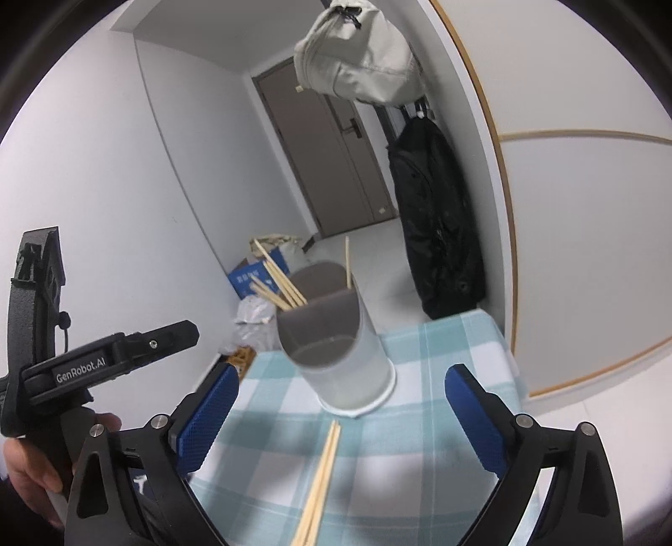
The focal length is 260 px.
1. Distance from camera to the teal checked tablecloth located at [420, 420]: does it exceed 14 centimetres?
Yes.
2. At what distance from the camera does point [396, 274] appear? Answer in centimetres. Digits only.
152.4
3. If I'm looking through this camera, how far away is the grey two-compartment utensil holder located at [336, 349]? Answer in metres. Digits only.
0.280
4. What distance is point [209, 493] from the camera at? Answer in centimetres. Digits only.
24.4
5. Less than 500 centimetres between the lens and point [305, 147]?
Yes.
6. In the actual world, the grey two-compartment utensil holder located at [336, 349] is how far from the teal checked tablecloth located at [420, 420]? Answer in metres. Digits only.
0.133
